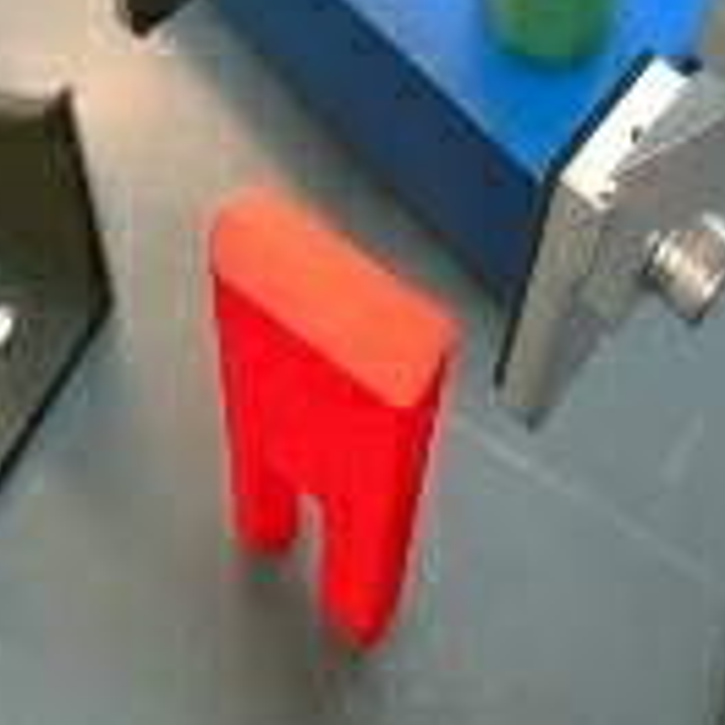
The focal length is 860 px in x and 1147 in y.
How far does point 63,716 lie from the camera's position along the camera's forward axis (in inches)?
9.10

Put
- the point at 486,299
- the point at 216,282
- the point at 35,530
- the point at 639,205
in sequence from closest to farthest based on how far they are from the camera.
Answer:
the point at 639,205 < the point at 216,282 < the point at 35,530 < the point at 486,299

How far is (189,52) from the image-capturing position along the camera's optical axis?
0.339 m

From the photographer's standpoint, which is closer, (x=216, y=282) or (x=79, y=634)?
(x=216, y=282)

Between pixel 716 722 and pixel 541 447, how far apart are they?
0.074m

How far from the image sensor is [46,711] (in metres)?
0.231

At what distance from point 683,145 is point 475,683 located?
0.166 m

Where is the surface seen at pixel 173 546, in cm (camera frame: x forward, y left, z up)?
(25.3, 5.7, -4.1)

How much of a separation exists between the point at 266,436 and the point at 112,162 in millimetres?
149

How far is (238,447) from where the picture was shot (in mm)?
216

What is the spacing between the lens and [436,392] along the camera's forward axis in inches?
6.93

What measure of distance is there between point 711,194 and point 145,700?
186 mm

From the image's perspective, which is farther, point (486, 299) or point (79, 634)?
point (486, 299)

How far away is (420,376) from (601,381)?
0.140m

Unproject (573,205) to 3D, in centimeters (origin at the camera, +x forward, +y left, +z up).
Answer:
(11.6, -2.8, 1.6)

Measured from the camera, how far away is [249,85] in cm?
33.4

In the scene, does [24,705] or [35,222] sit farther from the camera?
[35,222]

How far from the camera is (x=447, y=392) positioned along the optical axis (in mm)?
282

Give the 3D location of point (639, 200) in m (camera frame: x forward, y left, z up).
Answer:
(0.109, -0.034, 0.015)

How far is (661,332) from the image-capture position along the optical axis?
0.976 ft

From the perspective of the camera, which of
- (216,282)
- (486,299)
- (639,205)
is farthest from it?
(486,299)

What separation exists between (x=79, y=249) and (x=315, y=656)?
4.69 inches

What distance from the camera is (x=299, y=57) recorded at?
1.047ft
